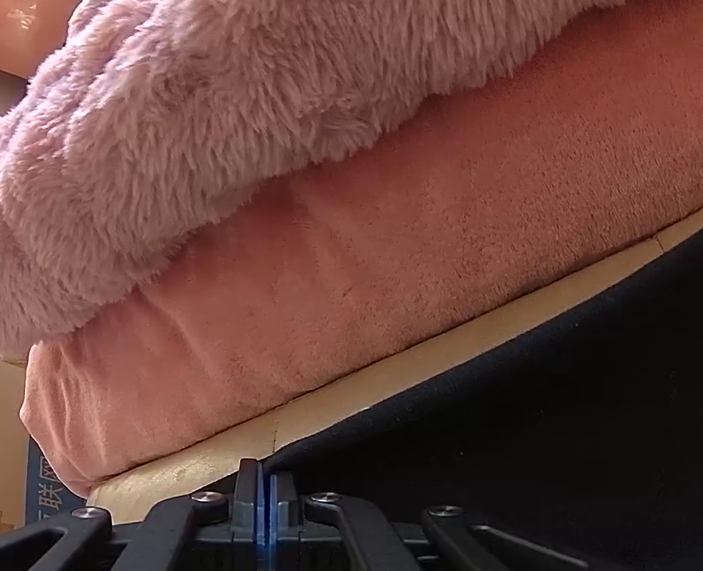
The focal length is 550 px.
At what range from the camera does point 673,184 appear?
0.160 m

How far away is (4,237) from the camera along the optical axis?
251 millimetres

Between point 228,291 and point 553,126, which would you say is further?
point 228,291

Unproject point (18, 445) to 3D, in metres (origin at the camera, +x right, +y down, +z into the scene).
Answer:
(-0.608, 0.288, 0.845)

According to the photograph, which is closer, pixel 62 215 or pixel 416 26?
pixel 416 26

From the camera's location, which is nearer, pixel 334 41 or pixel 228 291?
pixel 334 41

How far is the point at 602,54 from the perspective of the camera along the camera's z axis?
164mm

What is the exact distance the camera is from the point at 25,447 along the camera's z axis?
0.854 m

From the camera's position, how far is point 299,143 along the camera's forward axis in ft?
0.629

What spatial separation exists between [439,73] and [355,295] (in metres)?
0.094

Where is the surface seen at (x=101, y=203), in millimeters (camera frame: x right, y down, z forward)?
(-105, -37, 216)

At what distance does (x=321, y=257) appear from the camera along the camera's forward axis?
9.16 inches

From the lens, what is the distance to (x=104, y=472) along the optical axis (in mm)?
341

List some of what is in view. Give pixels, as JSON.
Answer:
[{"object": "black pants", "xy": [599, 382]}]

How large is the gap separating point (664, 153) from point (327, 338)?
15.3cm

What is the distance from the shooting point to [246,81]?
0.595 ft

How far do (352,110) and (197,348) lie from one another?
0.150m

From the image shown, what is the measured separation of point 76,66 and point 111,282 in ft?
0.358
